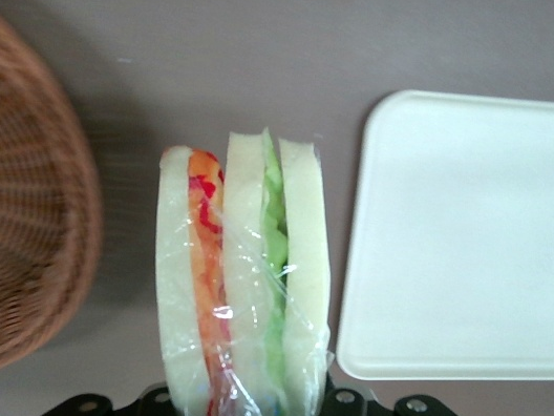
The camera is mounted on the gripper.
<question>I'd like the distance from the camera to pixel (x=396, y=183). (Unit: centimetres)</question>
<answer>approximately 33.0 centimetres</answer>
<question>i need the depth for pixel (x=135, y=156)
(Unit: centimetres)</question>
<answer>approximately 31.6 centimetres</answer>
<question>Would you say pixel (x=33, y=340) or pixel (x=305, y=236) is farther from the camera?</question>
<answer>pixel (x=33, y=340)</answer>
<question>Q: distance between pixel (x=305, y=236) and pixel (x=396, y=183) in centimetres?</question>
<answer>approximately 24.3 centimetres</answer>
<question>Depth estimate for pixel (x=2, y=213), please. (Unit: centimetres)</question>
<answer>approximately 31.3 centimetres</answer>
